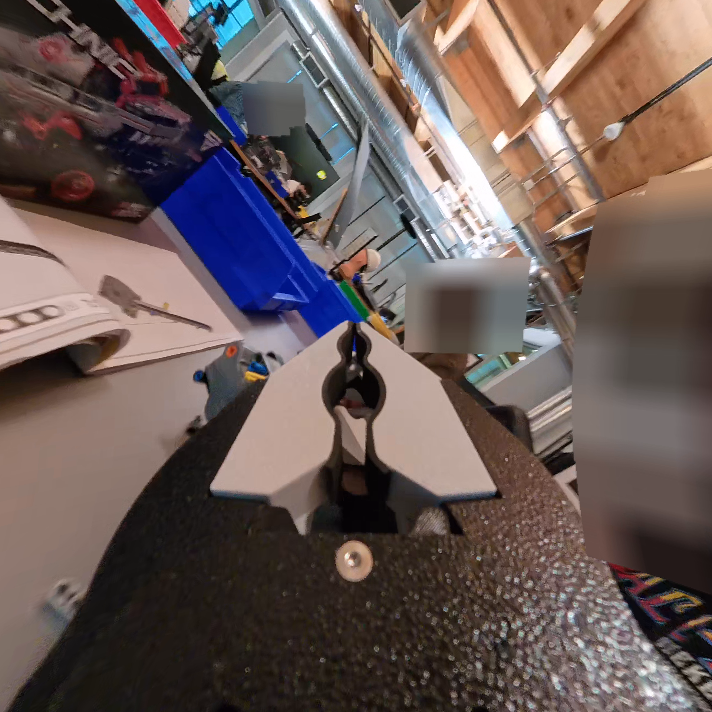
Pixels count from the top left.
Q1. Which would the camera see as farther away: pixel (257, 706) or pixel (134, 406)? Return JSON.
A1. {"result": "pixel (134, 406)"}

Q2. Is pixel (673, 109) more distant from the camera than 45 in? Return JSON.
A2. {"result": true}

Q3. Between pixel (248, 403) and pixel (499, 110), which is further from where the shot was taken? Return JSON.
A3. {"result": "pixel (499, 110)"}

